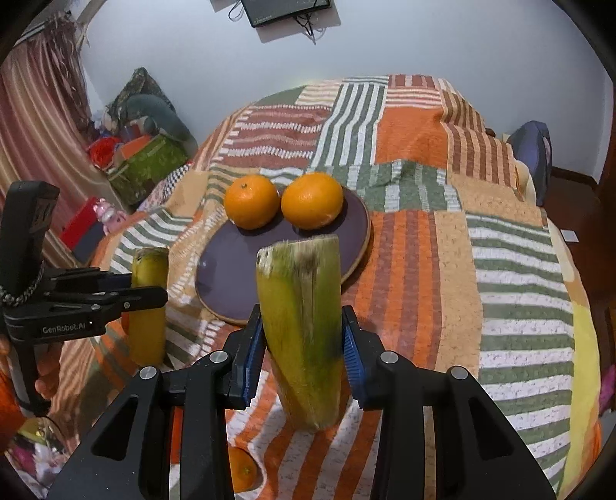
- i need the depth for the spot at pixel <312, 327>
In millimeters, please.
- 88mm.
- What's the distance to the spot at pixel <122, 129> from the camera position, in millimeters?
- 1085mm.
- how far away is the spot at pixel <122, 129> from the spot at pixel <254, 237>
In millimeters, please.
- 1616mm.
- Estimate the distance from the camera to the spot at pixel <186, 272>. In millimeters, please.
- 271mm.
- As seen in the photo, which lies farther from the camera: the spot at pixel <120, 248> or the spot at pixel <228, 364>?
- The spot at pixel <120, 248>.
